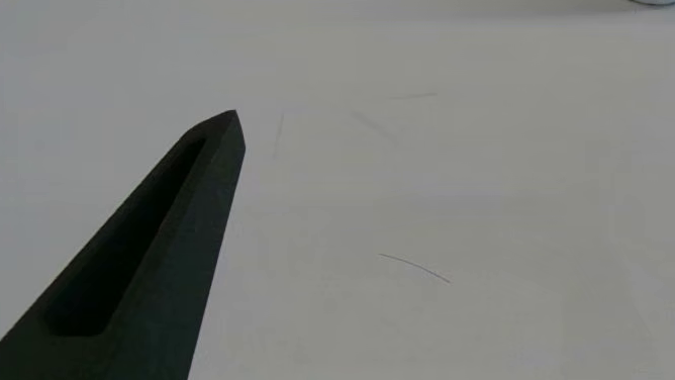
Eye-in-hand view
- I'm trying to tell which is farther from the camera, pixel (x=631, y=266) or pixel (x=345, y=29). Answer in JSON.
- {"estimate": "pixel (x=345, y=29)"}
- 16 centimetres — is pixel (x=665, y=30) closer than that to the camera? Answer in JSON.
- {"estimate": false}
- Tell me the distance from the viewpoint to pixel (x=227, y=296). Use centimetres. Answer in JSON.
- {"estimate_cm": 24.8}
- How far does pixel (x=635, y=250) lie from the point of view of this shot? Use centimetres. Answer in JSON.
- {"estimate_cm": 23.7}
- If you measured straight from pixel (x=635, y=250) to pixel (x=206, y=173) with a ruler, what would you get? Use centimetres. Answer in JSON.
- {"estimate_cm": 19.1}
